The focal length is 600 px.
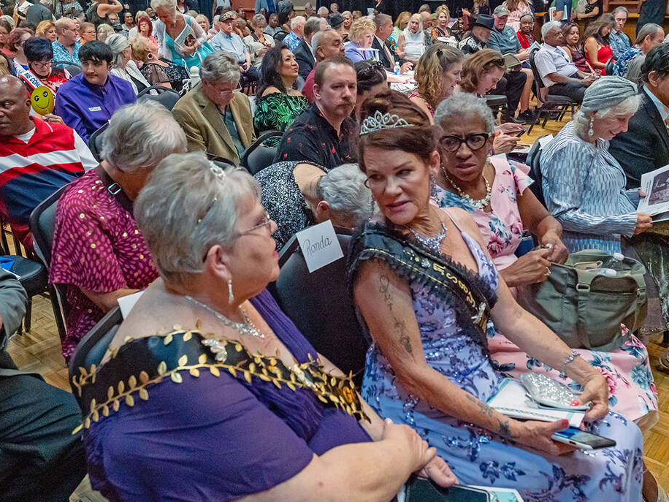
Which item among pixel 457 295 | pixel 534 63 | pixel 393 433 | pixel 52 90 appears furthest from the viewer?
pixel 534 63

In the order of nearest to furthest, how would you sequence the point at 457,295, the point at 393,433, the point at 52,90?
the point at 393,433 → the point at 457,295 → the point at 52,90

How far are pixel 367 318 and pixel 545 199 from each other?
4.62ft

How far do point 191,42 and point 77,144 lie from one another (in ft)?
13.8

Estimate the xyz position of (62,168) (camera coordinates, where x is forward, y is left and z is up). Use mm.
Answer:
(2864, 1308, 397)

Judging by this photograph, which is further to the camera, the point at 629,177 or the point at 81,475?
the point at 629,177

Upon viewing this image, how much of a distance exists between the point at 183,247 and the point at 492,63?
3153mm

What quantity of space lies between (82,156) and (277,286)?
68.0 inches

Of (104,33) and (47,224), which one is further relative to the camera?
(104,33)

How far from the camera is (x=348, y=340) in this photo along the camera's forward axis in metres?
1.94

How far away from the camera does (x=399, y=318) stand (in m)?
1.48

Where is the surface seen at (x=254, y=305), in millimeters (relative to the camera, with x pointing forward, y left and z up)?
(1400, 186, -127)

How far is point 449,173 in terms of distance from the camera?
2.26 meters

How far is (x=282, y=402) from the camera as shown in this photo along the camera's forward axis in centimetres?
112

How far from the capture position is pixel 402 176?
157 cm

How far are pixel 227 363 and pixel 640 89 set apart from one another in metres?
2.75

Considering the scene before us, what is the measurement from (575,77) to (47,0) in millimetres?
9145

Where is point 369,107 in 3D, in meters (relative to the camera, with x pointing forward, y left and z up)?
(1.85, -0.11, 0.44)

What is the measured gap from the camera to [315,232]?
71.2 inches

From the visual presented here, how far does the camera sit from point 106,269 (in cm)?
189

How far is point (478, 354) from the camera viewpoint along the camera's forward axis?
164 centimetres

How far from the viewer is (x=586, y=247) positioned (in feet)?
8.43

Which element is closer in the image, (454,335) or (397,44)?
(454,335)
